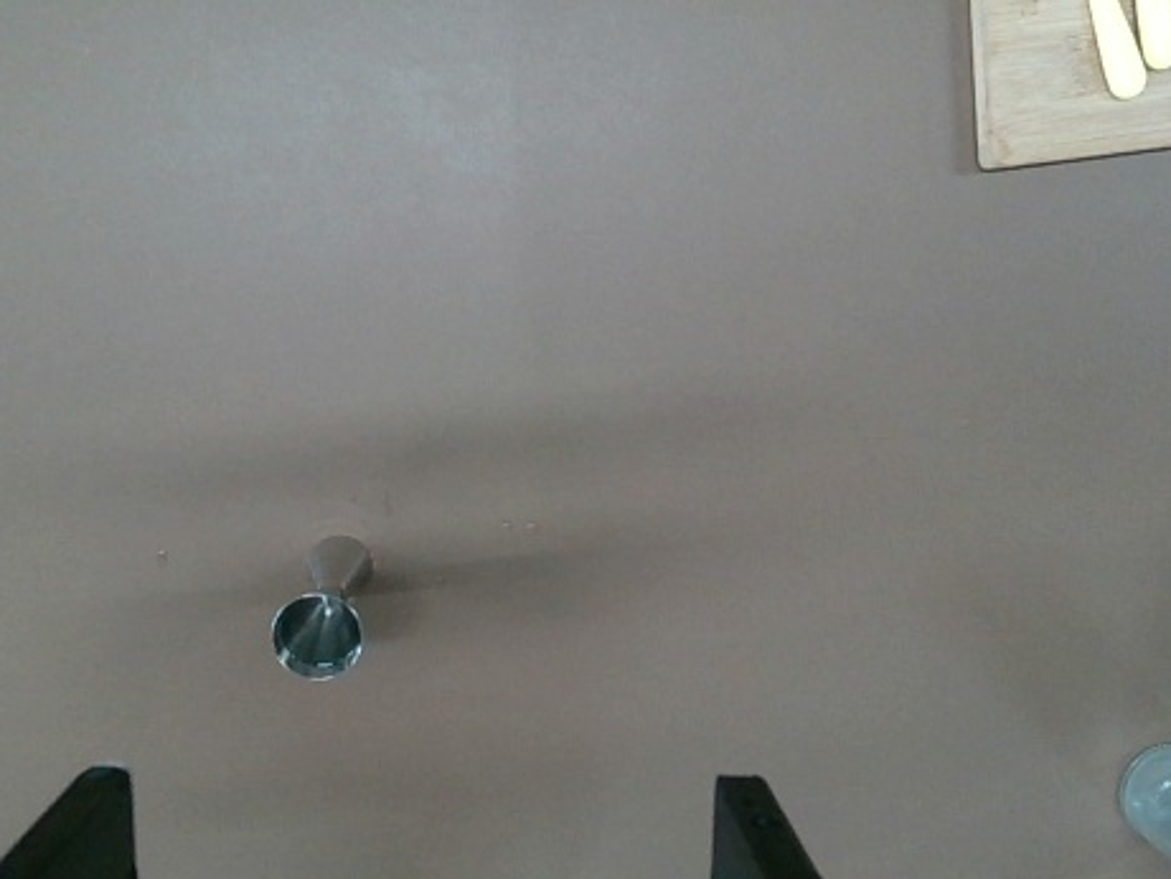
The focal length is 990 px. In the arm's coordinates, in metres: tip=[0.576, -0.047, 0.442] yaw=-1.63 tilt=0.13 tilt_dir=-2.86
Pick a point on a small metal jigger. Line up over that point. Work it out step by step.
Small metal jigger: pixel (323, 621)
Going straight down, the gripper lands at: (441, 365)
Error right in the picture ~ -0.067 m
Error up in the picture ~ -0.122 m
Picture right, in the arm's axes = (cos(yaw), sin(yaw)) = (cos(-1.63), sin(-1.63)) = (-0.059, -0.998)
Picture up, in the arm's axes = (-sin(yaw), cos(yaw)) = (0.998, -0.059)
Move = error right * picture right + error up * picture up = -0.067 * (-0.059, -0.998) + (-0.122) * (0.998, -0.059) = (-0.118, 0.074) m
Goal = tip + move = (0.576, -0.047) + (-0.118, 0.074) = (0.458, 0.027) m
Distance to move = sqrt((-0.118)**2 + 0.074**2) = 0.139 m
Lined up before moving (within 0.02 m)? 0.139 >= 0.02, so no
